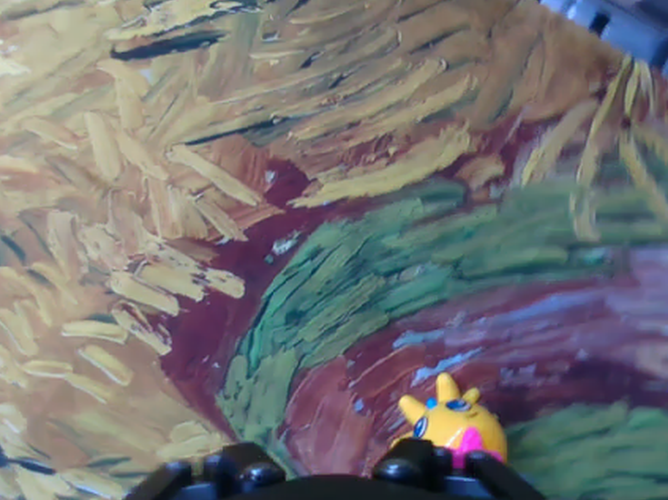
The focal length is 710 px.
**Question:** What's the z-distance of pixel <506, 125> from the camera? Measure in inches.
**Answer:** approx. 15 inches

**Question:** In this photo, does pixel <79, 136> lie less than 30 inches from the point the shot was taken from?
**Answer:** yes

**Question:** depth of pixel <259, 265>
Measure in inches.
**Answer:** approx. 15 inches

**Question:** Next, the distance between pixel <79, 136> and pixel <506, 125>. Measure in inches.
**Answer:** approx. 9 inches

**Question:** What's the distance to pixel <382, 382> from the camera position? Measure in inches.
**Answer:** approx. 15 inches

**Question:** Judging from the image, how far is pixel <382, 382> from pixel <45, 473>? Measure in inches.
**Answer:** approx. 7 inches

